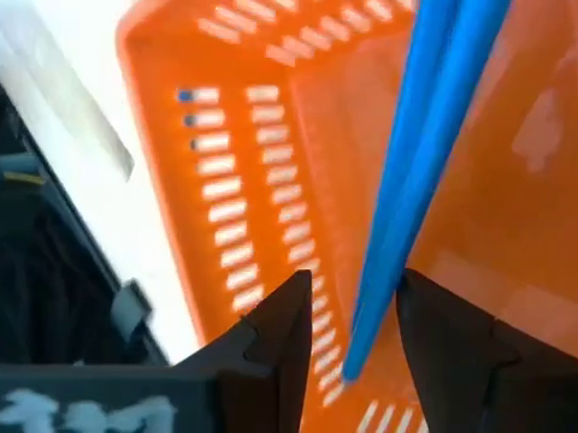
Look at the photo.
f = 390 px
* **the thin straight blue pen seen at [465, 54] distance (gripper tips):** 6.7cm
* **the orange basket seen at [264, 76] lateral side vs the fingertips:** Left
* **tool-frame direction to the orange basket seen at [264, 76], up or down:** Up
